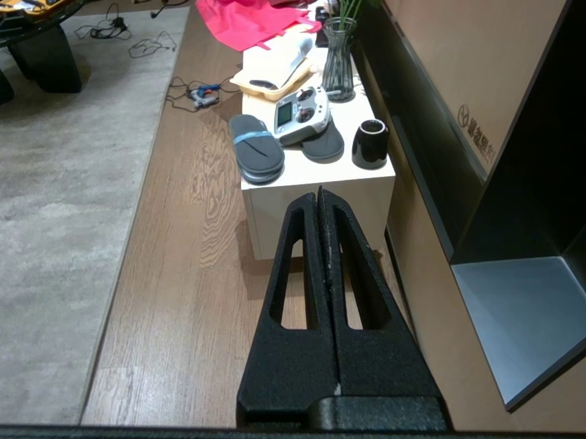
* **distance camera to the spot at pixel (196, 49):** 229.6 centimetres
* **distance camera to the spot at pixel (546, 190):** 71.4 centimetres
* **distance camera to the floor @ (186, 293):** 121.4 centimetres
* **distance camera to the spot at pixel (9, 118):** 189.2 centimetres
